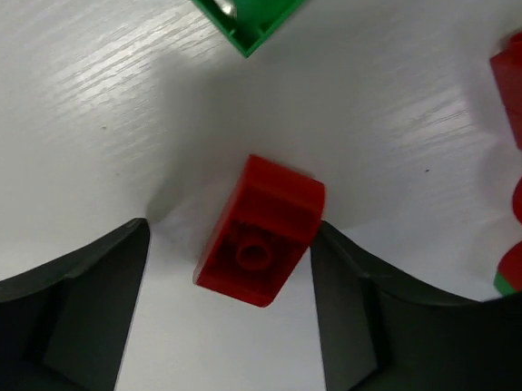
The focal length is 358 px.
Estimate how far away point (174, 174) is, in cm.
14.3
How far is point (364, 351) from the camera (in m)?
0.076
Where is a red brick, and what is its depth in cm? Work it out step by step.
Location: (262, 231)
Endpoints: (234, 297), (293, 170)
Size in pixels = √((293 - 234)² + (297 - 170)²) = 140 px
Physical size ≈ 5.6 cm
Depth = focal length · physical size / size in pixels = 358 · 5.6 / 140 = 14.3 cm
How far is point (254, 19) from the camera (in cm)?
9.8
